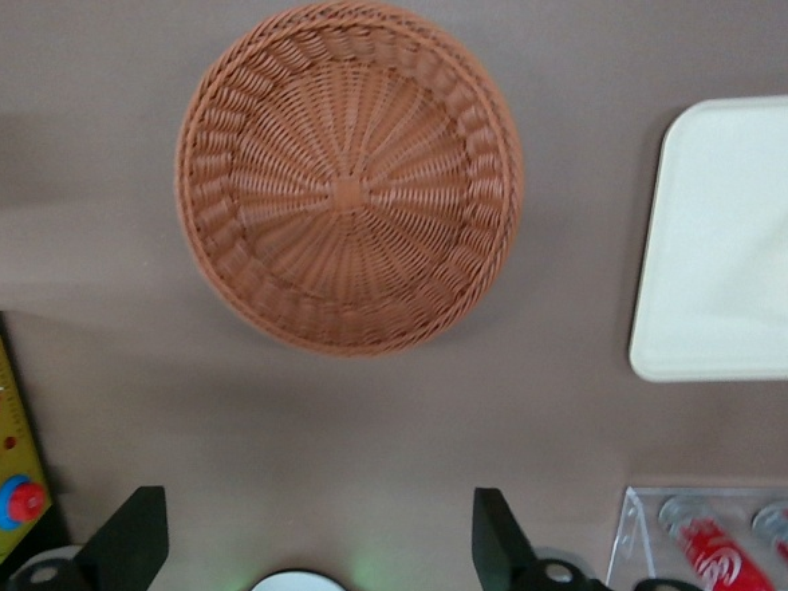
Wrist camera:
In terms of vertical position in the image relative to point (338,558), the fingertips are further up.
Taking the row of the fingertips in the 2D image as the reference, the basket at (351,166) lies above it.
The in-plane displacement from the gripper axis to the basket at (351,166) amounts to 0.4 cm right and 14.5 cm up.
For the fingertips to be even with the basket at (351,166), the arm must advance 33.5 cm.
